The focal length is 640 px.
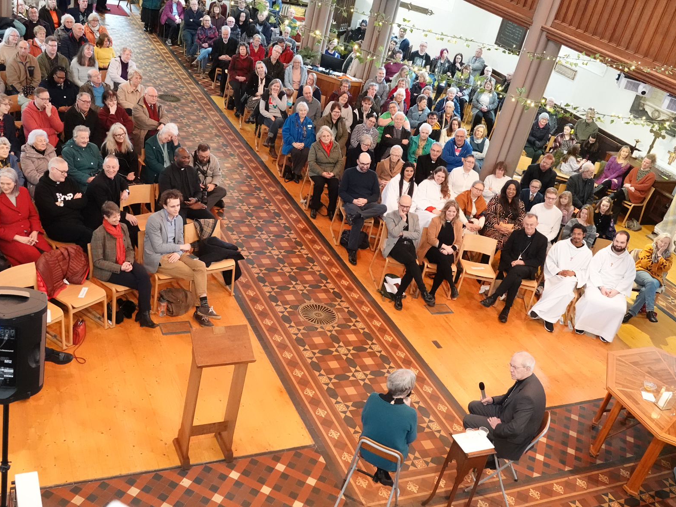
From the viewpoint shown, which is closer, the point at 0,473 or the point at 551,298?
the point at 0,473

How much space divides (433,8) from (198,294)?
45.7 ft

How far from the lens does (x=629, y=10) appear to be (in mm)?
7634

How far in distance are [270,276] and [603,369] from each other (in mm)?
3780

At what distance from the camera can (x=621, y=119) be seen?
1242 cm

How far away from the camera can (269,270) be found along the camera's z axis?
731 centimetres

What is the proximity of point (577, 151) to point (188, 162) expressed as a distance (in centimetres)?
702

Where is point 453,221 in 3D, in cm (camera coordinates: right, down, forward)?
(133, -37, 747)

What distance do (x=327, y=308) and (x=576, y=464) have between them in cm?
283

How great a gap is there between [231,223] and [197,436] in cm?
356

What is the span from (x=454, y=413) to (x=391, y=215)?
2.43m

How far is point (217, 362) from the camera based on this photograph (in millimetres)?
4237

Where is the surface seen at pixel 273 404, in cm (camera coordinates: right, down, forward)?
(-55, 128, 545)

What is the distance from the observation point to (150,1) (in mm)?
14958

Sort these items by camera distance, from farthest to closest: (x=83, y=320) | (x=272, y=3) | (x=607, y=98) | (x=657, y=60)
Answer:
(x=272, y=3)
(x=607, y=98)
(x=657, y=60)
(x=83, y=320)

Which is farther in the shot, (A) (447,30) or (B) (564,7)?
(A) (447,30)

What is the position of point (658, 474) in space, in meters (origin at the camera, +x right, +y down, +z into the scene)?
(2.89, 1.99, 5.83)

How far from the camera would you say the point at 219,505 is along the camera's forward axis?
4436 mm

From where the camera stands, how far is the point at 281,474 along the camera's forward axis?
15.7 ft

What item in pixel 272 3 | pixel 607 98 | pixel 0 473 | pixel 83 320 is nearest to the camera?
pixel 0 473

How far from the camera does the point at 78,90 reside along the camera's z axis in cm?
863

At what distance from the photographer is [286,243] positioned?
26.0ft

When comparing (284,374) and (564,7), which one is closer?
(284,374)
